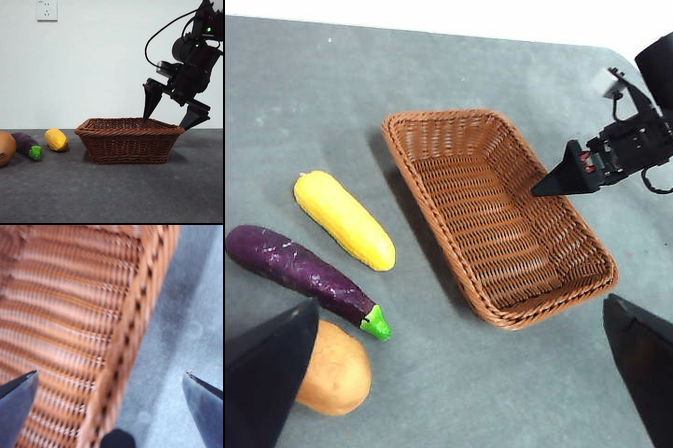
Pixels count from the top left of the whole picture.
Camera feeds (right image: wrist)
- Of the point at [347, 254] and the point at [664, 179], which sits deeper in the scene? Answer in a sentence.
- As for the point at [347, 254] and the point at [664, 179], the farther away is the point at [664, 179].
- Of the vegetables located at [355, 229] and the point at [636, 385], which sits deeper in the scene? Answer in a sentence.
- As for the vegetables located at [355, 229] and the point at [636, 385], the farther away is the vegetables located at [355, 229].
- Of the point at [286, 27] and the point at [284, 333], which sits deeper in the scene? Answer in a sentence.
- As for the point at [286, 27] and the point at [284, 333], the farther away is the point at [286, 27].
- Of the point at [650, 102] and the point at [666, 291], which sits deeper in the scene? Answer in a sentence.
- As for the point at [650, 102] and the point at [666, 291], the farther away is the point at [666, 291].
- What's the as-the-crow-flies distance from the point at [666, 291] to the vegetables located at [355, 229]? Answer in a sentence.
- Between the point at [666, 291] and the vegetables located at [355, 229], the distance is 43.2 centimeters.
